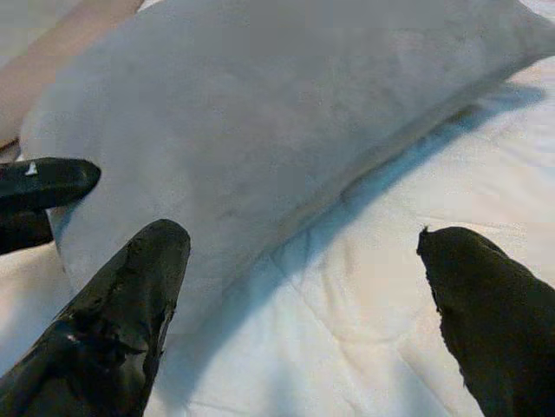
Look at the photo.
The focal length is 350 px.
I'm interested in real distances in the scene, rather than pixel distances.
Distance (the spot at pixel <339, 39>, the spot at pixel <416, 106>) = 6.7 cm
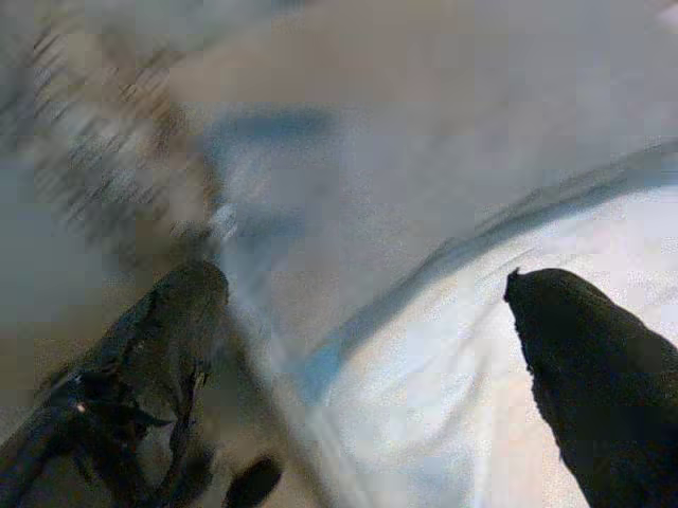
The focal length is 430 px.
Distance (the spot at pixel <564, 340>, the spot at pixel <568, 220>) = 30.3 cm
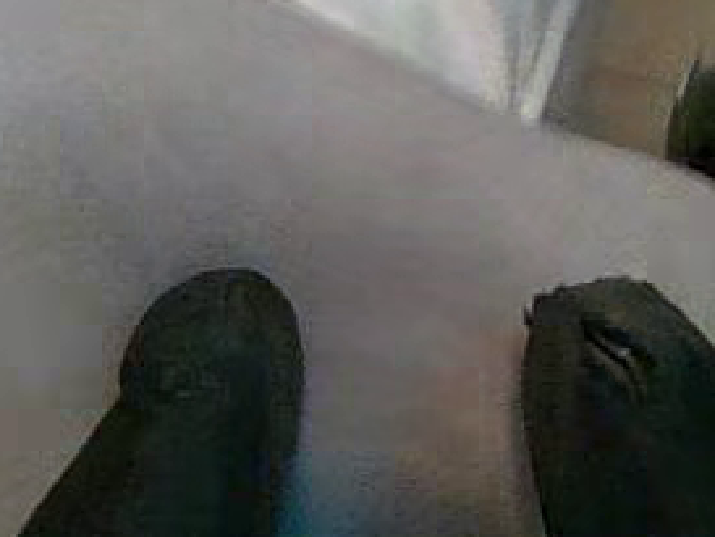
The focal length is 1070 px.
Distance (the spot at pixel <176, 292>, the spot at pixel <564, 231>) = 4.6 cm
